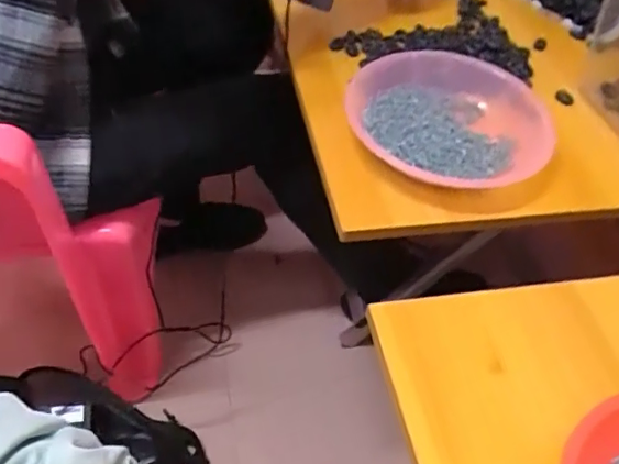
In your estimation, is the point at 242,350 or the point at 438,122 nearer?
the point at 438,122

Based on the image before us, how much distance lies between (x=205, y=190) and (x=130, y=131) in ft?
1.39

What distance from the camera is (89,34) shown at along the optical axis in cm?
82.7

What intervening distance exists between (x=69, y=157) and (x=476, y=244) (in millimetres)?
542

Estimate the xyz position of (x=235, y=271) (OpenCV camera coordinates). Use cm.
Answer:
(-13.8, 7.3, 115.0)

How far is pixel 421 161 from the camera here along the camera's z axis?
1.854 feet

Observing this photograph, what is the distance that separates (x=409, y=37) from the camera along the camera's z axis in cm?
71.1

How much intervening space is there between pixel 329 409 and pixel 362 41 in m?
0.57

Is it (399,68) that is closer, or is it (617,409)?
(617,409)

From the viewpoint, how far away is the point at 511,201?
1.835ft

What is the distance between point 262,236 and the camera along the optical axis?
3.973 ft

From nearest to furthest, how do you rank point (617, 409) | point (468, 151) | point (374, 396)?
point (617, 409) < point (468, 151) < point (374, 396)

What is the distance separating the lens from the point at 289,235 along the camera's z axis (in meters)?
1.23

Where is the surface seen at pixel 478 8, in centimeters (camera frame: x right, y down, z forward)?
(21.2, -28.0, 77.7)

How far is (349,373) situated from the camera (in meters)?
1.01

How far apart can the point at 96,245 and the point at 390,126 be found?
0.37m

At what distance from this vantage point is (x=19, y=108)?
1.971 feet

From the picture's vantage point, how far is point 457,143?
1.932 ft

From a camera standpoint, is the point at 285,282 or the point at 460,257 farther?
the point at 285,282

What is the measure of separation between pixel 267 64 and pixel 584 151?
41.7 centimetres

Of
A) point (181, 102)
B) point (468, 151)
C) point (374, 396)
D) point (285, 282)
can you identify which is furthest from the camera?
point (285, 282)

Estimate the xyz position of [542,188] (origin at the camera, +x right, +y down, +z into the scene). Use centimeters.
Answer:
(21.4, -4.0, 57.2)

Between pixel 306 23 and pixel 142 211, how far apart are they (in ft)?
0.98
